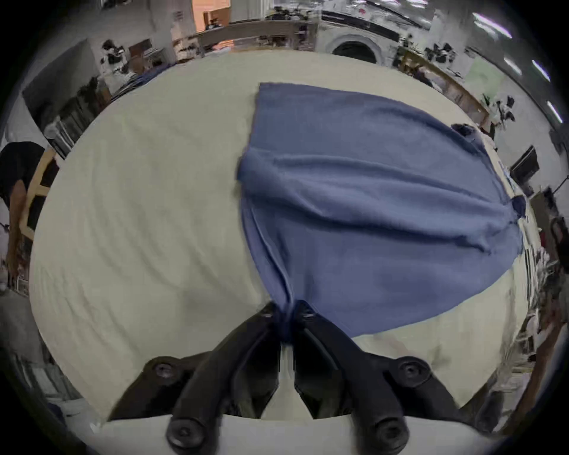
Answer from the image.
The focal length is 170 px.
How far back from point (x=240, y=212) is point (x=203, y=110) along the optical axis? About 0.053 m.
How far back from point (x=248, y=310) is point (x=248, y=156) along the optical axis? About 0.054 m.
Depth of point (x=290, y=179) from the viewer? About 0.158 m.
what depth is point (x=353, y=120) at About 0.180 m.
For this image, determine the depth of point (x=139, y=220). About 0.120 m.
